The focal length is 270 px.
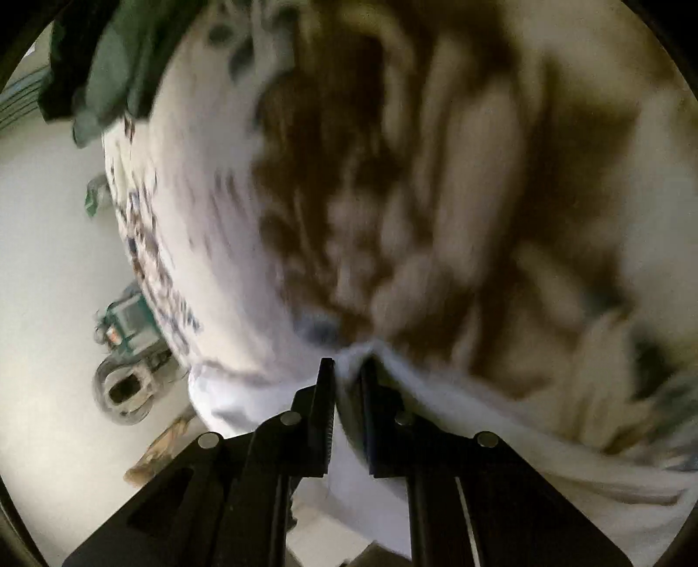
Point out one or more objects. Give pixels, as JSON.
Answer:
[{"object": "pale floor", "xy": [48, 271]}, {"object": "green cloth", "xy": [114, 57]}]

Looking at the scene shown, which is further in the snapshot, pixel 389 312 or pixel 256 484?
pixel 389 312

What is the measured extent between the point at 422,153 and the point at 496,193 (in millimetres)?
23

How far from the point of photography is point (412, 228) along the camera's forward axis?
0.078 metres

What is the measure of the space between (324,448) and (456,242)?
73 millimetres

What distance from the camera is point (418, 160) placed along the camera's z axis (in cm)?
6.6

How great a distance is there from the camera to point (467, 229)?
2.64 inches

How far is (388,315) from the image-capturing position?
0.099m

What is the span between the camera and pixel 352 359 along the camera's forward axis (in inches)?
4.42

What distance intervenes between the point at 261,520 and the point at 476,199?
0.093 m

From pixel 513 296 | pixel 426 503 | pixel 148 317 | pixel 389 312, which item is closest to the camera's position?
pixel 426 503

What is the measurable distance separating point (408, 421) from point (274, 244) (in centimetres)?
10.0

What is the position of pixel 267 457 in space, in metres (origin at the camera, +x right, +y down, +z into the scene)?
(-0.021, 0.044, 0.061)

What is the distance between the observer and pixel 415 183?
0.231 ft

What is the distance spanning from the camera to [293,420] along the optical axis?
79 mm

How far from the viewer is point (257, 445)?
2.58 inches

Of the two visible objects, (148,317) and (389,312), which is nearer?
(389,312)

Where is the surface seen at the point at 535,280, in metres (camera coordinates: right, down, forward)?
(0.052, -0.005, 0.059)
